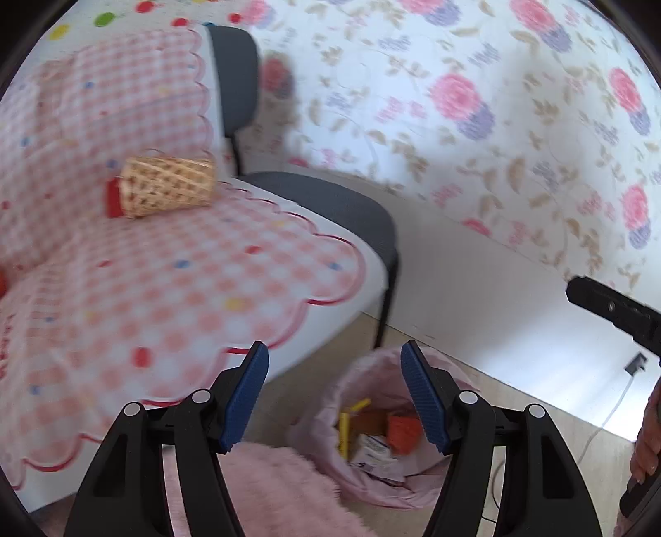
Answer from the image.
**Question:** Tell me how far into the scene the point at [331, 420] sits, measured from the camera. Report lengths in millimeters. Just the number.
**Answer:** 309

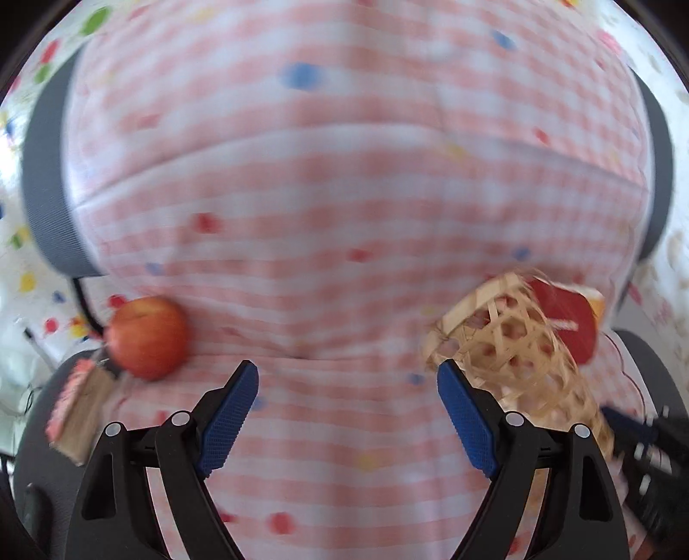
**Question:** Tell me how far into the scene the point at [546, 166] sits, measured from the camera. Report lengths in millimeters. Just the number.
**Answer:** 129

